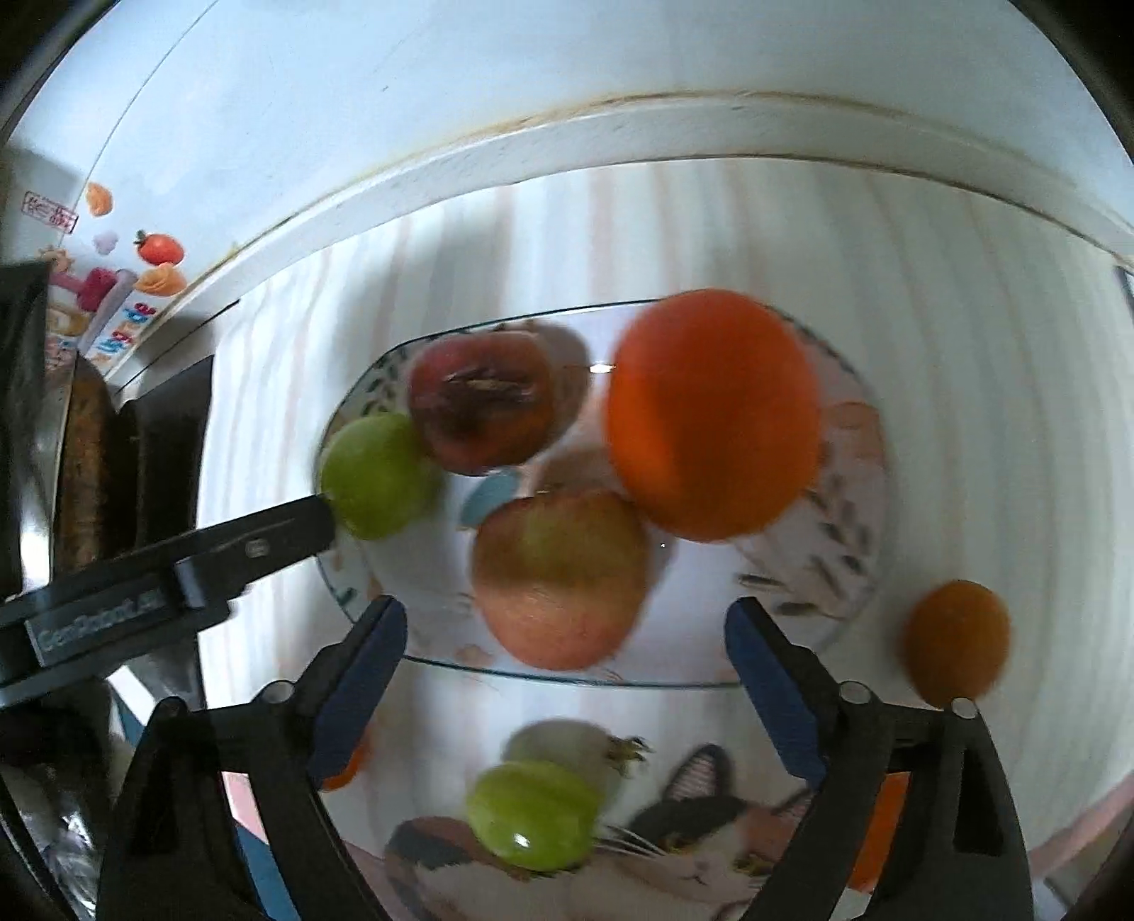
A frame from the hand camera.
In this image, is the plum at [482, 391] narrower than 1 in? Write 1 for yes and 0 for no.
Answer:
0
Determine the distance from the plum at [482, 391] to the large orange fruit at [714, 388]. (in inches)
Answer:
Approximately 3.1 in
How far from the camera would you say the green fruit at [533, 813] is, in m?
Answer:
Approximately 0.141 m
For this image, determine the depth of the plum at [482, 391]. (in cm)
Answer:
Approximately 14.7 cm
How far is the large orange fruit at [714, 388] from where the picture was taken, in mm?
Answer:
Approximately 111 mm
